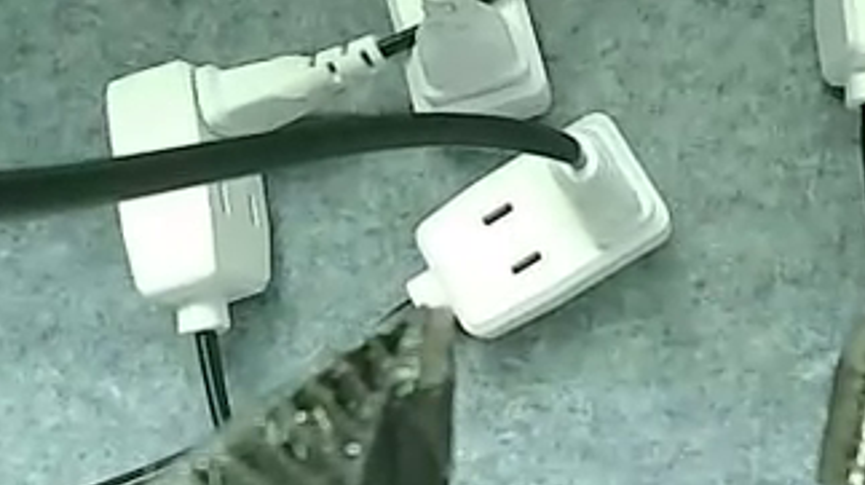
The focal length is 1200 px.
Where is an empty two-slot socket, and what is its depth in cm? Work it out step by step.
Pixel: (536, 226)
Endpoints: (490, 172), (568, 300)
Size in pixels = sqrt((568 - 490)^2 + (300 - 172)^2) = 150 px
Physical size ≈ 3.1 cm
Depth = focal length * physical size / size in pixels = 1200 * 3.1 / 150 = 24.8 cm
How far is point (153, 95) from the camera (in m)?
0.254
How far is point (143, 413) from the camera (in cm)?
26.6
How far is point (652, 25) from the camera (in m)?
0.278
